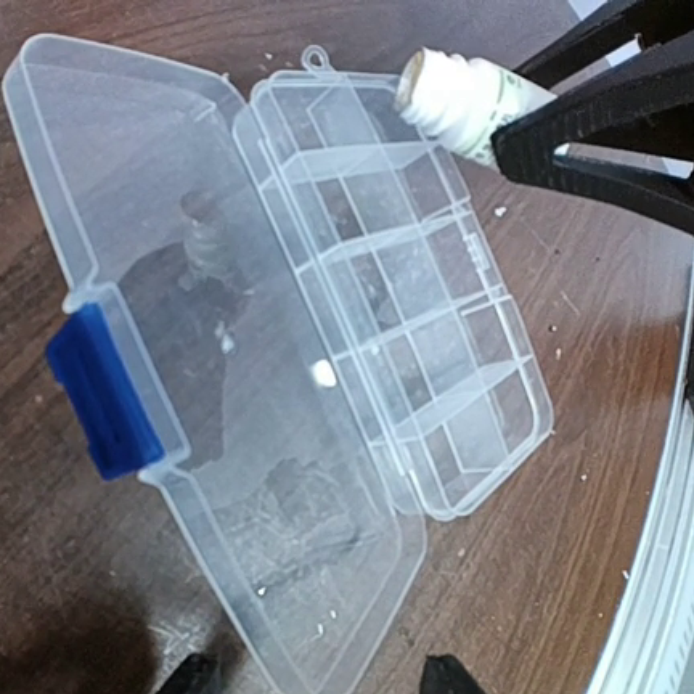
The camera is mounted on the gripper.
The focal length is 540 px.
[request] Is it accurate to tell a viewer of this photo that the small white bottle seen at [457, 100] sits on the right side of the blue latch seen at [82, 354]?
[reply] yes
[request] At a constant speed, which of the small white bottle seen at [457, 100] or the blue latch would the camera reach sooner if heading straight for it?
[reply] the blue latch
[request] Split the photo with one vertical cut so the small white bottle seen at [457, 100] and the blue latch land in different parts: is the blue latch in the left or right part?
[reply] left
